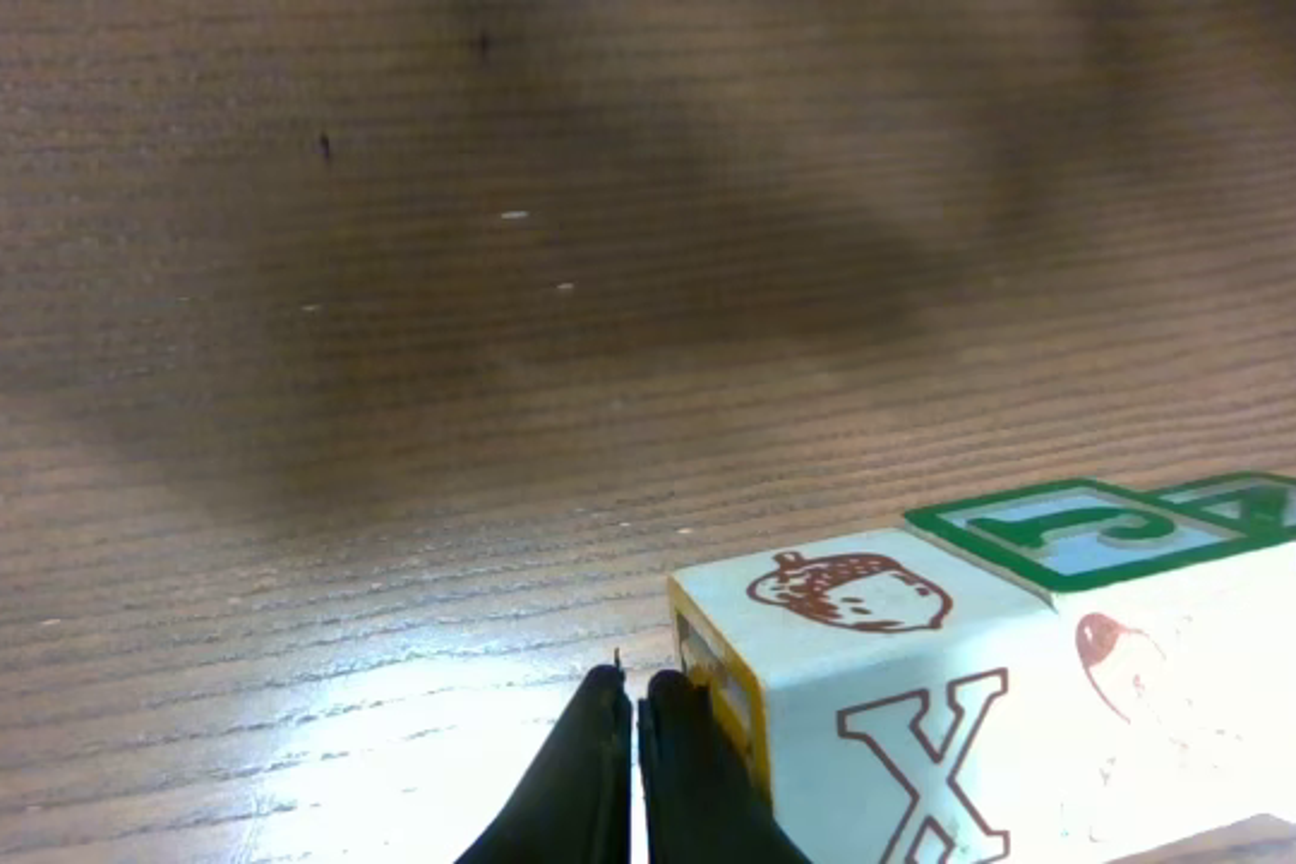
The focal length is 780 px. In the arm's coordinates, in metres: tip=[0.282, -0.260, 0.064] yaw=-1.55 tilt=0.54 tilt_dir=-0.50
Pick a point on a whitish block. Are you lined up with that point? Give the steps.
Whitish block: pixel (884, 663)
Going straight down, the gripper lands at: (539, 596)
Offset right in the picture ~ 0.019 m
Offset up in the picture ~ 0.012 m (measured in the arm's xy plane; from this camera angle, the point appears below the landing spot)
Picture right, in the arm's axes = (cos(yaw), sin(yaw)) = (cos(-1.55), sin(-1.55)) = (0.021, -1.000)
Picture up, in the arm's axes = (-sin(yaw), cos(yaw)) = (1.000, 0.021)
Move = offset right * picture right + offset up * picture up = 0.019 * (0.021, -1.000) + 0.012 * (1.000, 0.021) = (0.012, -0.019) m
Target = tip + move = (0.282, -0.260) + (0.012, -0.019) = (0.294, -0.279) m
Length of the move = sqrt(0.012**2 + (-0.019)**2) = 0.022 m
Lined up (within 0.02 m)? 0.022 >= 0.02, so no
